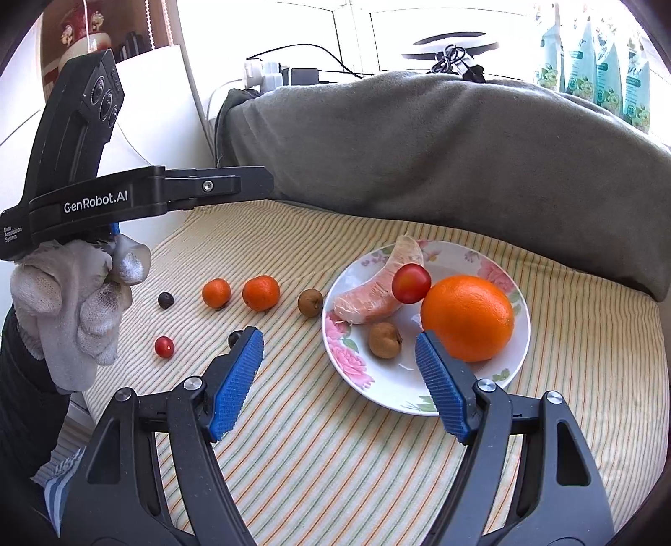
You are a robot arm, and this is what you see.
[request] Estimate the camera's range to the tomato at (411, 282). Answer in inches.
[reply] Roughly 7.8 in.
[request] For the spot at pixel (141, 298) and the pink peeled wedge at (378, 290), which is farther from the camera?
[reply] The spot at pixel (141, 298) is the more distant one.
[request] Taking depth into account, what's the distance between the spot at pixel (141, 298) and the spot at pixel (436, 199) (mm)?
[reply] Around 447 mm, point to point.
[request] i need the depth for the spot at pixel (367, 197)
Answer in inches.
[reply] Somewhere near 13.3 in.
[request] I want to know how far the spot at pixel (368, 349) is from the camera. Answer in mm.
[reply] 204 mm from the camera.
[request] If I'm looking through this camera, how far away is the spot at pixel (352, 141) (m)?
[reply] The camera is 0.284 m from the spot at pixel (352, 141).
